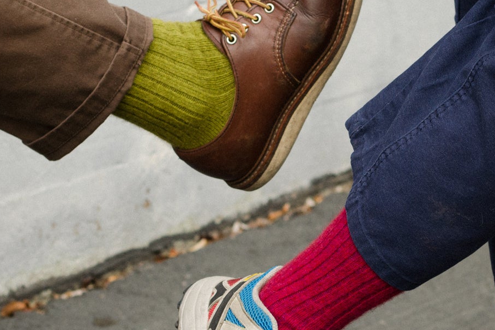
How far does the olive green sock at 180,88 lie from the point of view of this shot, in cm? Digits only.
139
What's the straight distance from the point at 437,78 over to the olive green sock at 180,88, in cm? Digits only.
28
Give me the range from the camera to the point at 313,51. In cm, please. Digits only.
145
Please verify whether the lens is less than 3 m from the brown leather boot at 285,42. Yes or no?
Yes
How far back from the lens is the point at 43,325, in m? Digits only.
2.04
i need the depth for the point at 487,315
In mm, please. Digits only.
2026
